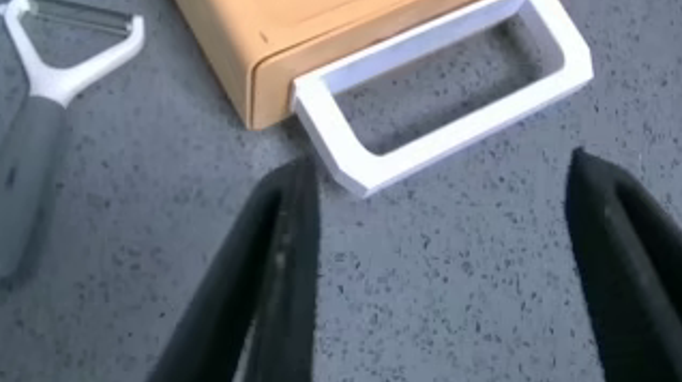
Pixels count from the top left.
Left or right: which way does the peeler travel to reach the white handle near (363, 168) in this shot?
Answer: Right.
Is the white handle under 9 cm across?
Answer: Yep.
